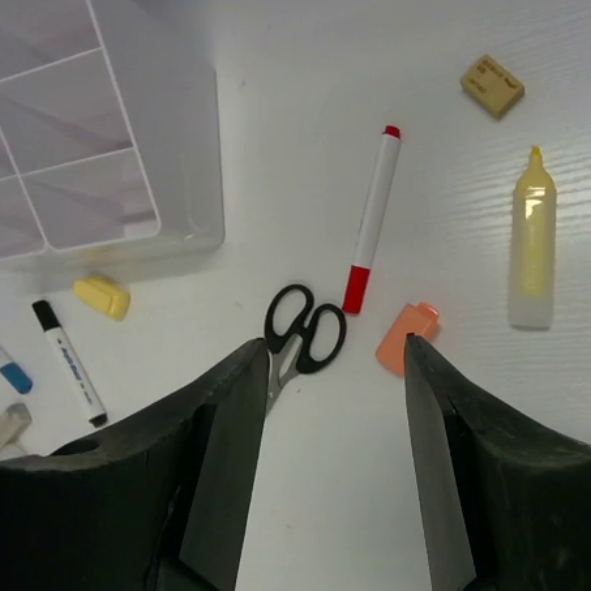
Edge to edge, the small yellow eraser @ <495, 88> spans 1 in.
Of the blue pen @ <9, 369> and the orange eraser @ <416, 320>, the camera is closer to the orange eraser.
